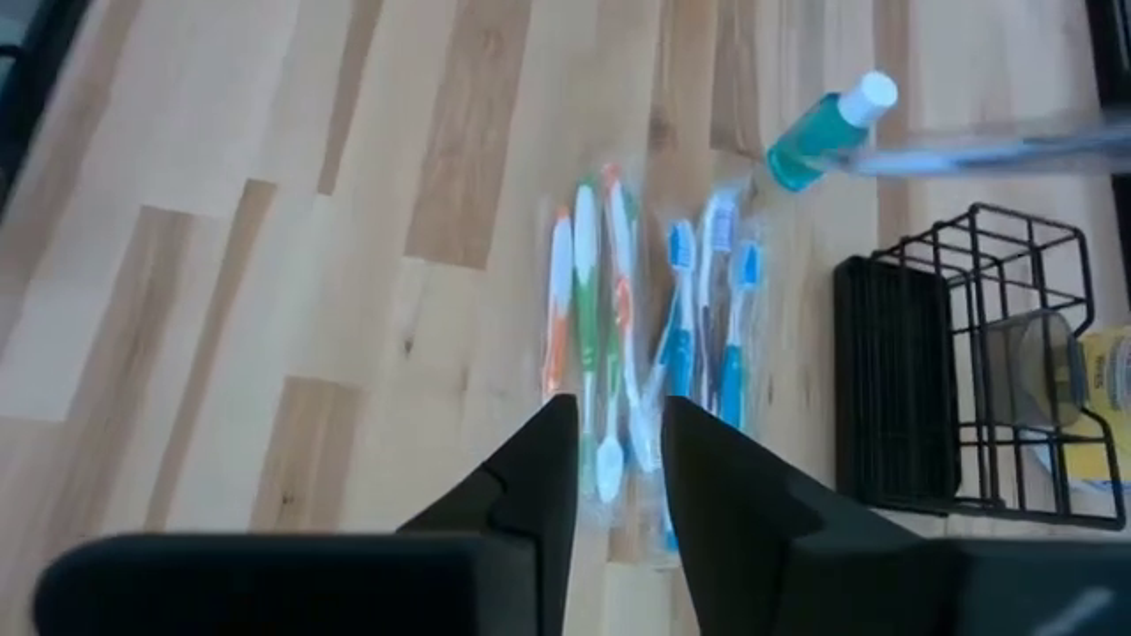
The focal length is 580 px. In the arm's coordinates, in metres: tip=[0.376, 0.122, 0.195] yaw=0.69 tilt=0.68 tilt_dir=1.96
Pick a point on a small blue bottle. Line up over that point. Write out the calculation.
Small blue bottle: at (834, 124)
Spot straight below the gripper: (495, 460)
Offset right in the picture ≈ 0.184 m
Offset up in the picture ≈ 0.190 m
Picture right, in the arm's axes = (cos(yaw), sin(yaw)) = (cos(0.69), sin(0.69)) = (0.771, 0.637)
Picture up, in the arm's axes = (-sin(yaw), cos(yaw)) = (-0.637, 0.771)
Move = offset right · picture right + offset up · picture up = 0.184 · (0.771, 0.637) + 0.190 · (-0.637, 0.771) = (0.021, 0.264) m
Target = tip + move = (0.376, 0.122) + (0.021, 0.264) = (0.397, 0.386) m
Distance to move = √(0.021² + 0.264²) = 0.265 m
Lined up before the move (within 0.02 m)? 0.265 ≥ 0.02, so no
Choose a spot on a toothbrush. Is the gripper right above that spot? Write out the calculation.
Toothbrush: at (744, 264)
Spot straight below the gripper: (495, 460)
Offset right in the picture ≈ 0.138 m
Offset up in the picture ≈ 0.112 m
Picture right, in the arm's axes = (cos(yaw), sin(yaw)) = (cos(0.69), sin(0.69)) = (0.771, 0.637)
Picture up, in the arm's axes = (-sin(yaw), cos(yaw)) = (-0.637, 0.771)
Move = offset right · picture right + offset up · picture up = 0.138 · (0.771, 0.637) + 0.112 · (-0.637, 0.771) = (0.035, 0.174) m
Target = tip + move = (0.376, 0.122) + (0.035, 0.174) = (0.411, 0.296) m
Distance to move = √(0.035² + 0.174²) = 0.177 m
Lined up (within 0.02 m)? 0.177 ≥ 0.02, so no
